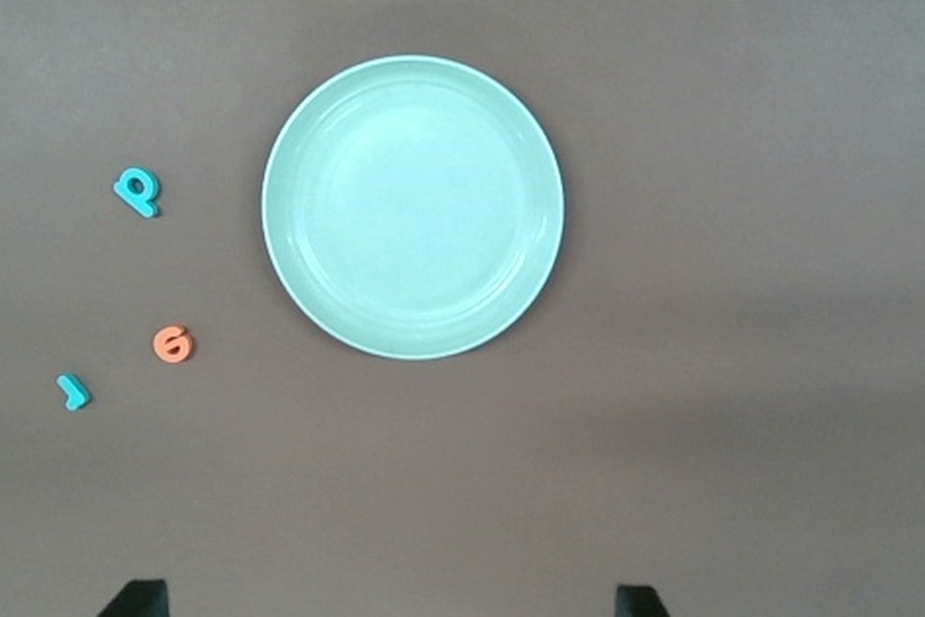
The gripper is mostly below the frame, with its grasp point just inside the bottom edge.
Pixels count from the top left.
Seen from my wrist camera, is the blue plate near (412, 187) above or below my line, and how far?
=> up by 11.3 centimeters
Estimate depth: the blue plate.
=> 51.5 centimeters
